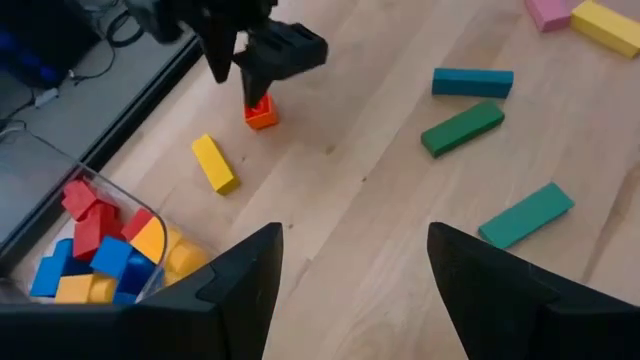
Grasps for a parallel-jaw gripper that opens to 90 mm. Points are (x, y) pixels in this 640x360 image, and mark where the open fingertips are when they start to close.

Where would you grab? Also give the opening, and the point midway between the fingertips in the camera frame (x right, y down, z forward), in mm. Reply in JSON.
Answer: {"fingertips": [[446, 114], [475, 149]], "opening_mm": 47, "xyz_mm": [133, -50, 311]}

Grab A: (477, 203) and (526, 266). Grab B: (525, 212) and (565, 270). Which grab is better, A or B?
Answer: A

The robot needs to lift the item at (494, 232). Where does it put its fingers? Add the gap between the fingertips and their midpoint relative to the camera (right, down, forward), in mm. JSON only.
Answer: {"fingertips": [[502, 198], [545, 244]], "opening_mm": 47, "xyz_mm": [166, 31, 266]}

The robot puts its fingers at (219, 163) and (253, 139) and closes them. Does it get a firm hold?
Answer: No

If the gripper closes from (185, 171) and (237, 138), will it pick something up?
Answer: Yes

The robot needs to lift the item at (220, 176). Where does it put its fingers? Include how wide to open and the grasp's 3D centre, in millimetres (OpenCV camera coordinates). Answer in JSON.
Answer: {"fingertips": [[200, 177], [234, 153]], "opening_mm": 46, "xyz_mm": [-118, -20, 363]}

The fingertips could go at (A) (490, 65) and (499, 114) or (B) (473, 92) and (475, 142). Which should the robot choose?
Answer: A

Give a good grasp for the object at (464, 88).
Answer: [[467, 65], [468, 111]]

